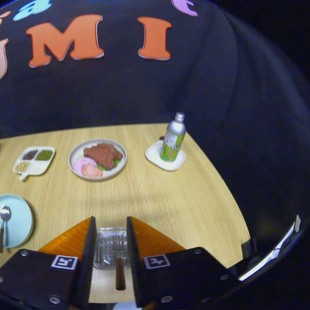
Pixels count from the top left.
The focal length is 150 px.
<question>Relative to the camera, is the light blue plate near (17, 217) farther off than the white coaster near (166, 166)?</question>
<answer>No</answer>
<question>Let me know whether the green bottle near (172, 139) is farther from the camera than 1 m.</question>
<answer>No</answer>
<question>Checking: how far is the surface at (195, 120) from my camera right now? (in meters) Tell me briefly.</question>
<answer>Roughly 0.771 m.</answer>
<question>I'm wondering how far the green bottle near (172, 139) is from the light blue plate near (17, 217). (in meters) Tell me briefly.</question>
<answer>Close to 0.566 m.</answer>
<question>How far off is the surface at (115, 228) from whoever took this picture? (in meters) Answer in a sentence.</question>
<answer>I'd estimate 0.326 m.</answer>
